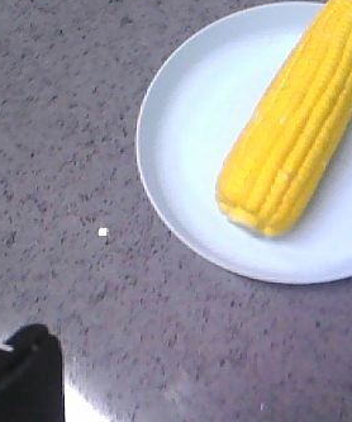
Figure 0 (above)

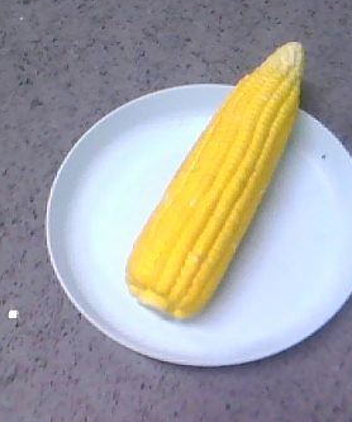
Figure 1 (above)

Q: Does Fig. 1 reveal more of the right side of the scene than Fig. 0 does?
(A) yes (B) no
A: (A)
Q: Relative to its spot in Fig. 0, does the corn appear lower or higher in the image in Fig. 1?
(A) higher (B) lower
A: (B)
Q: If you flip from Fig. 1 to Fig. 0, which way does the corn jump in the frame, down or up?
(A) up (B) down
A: (A)
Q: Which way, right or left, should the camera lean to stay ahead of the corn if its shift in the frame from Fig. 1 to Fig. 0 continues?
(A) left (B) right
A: (B)
